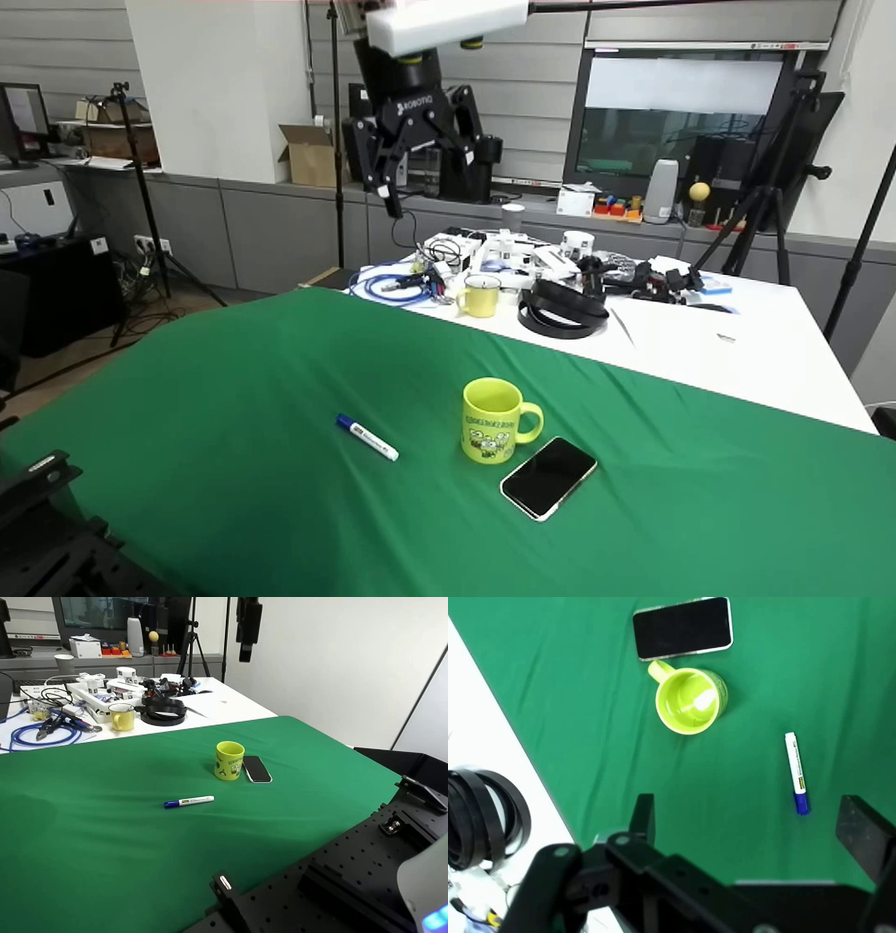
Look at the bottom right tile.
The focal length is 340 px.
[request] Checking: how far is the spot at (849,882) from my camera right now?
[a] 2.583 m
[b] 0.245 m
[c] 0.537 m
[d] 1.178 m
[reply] [c] 0.537 m
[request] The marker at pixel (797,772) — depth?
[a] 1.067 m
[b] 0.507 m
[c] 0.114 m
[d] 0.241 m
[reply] [b] 0.507 m
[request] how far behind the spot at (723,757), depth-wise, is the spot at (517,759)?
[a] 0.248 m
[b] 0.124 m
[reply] [b] 0.124 m
